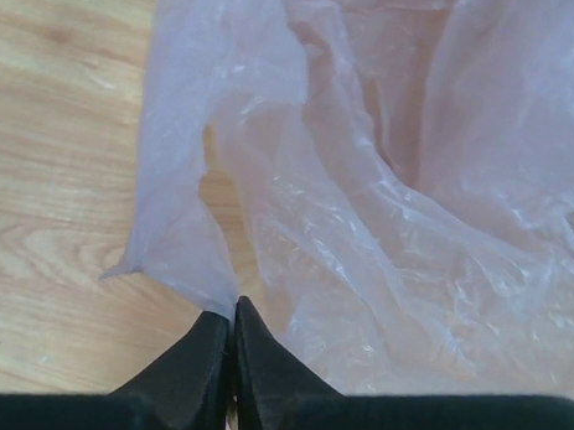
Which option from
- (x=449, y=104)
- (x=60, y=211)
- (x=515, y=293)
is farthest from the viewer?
(x=515, y=293)

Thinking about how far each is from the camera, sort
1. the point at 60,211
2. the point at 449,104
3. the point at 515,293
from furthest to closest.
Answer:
the point at 515,293, the point at 449,104, the point at 60,211

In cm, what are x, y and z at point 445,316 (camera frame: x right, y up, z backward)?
(7.6, -5.0, -26.7)

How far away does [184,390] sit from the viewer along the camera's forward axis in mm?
80

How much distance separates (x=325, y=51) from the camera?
231mm

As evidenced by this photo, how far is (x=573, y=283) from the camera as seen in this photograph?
280 millimetres

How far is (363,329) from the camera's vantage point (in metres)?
0.26

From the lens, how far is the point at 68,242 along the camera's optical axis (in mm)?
214

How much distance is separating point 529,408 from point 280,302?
211 mm

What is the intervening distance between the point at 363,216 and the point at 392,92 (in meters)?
0.06

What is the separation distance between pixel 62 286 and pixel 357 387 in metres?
0.14

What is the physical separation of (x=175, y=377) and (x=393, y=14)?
0.649 ft

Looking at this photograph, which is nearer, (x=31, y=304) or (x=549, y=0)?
(x=31, y=304)

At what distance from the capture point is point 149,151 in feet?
0.72

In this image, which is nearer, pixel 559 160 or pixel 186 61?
pixel 186 61

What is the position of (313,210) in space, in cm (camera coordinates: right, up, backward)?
(1.1, 0.2, -24.0)

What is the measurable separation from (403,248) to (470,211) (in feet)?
0.12

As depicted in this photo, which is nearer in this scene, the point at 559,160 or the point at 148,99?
the point at 148,99

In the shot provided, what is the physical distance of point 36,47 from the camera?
0.664 ft

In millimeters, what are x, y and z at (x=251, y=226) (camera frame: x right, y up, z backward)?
(-16, -5, -235)

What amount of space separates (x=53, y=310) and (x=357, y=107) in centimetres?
15.6

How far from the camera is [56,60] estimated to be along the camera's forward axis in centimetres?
20.5

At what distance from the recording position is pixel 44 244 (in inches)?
8.31
